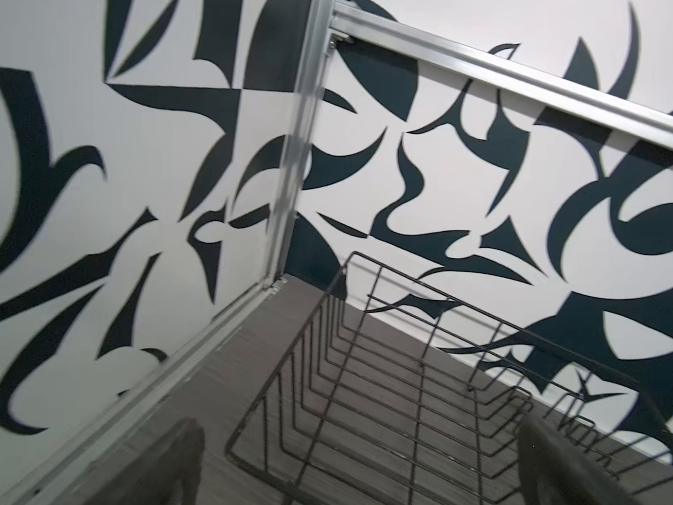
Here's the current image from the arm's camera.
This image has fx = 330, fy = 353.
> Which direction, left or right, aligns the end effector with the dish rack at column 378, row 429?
right
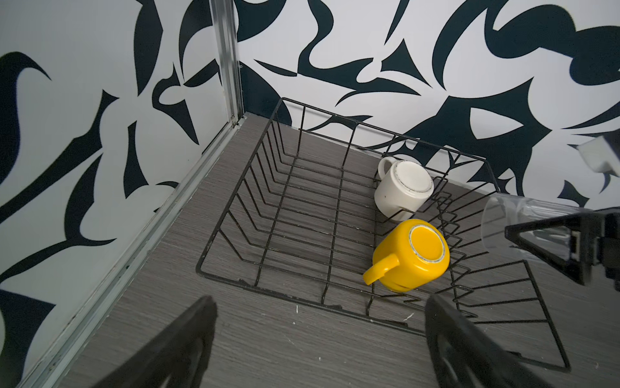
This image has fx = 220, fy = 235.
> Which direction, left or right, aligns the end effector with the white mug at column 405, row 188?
right
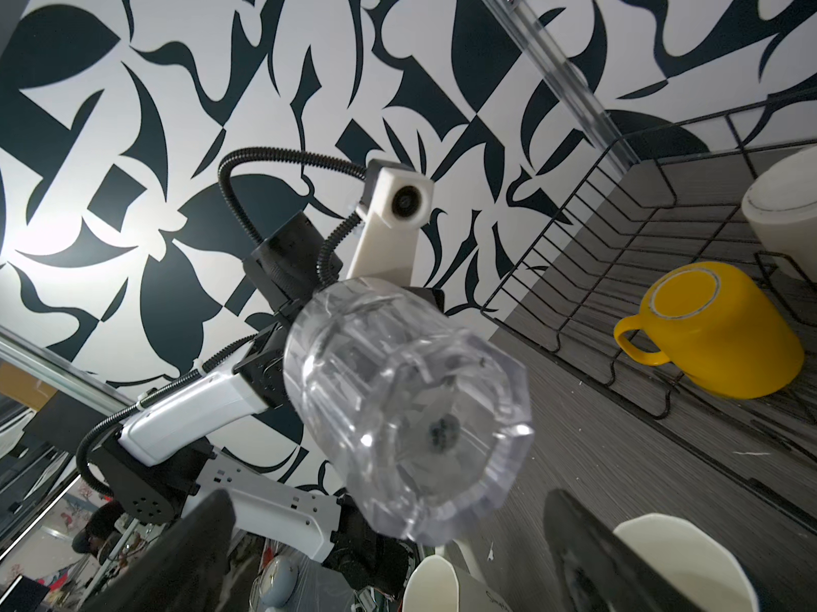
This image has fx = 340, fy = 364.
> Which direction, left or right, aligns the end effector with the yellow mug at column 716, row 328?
right
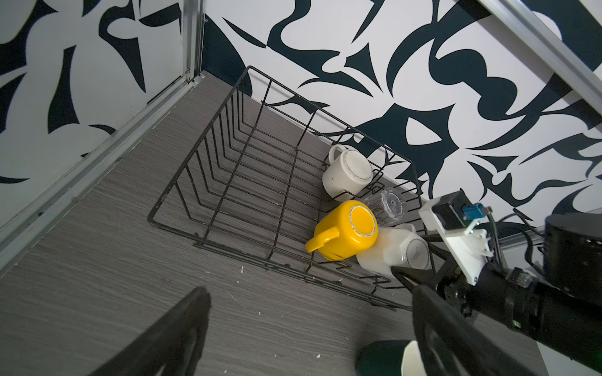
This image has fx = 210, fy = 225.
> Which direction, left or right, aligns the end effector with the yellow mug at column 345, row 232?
right
